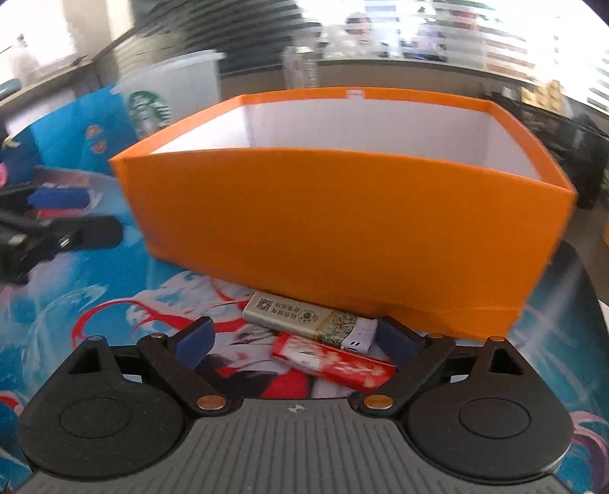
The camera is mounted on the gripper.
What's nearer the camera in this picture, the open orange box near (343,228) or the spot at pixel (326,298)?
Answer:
It's the open orange box near (343,228).
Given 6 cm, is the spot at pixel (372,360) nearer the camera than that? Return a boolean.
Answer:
False
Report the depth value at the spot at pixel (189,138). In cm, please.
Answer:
25.2 cm, roughly.
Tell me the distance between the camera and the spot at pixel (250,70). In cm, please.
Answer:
Roughly 45.3 cm from the viewpoint.
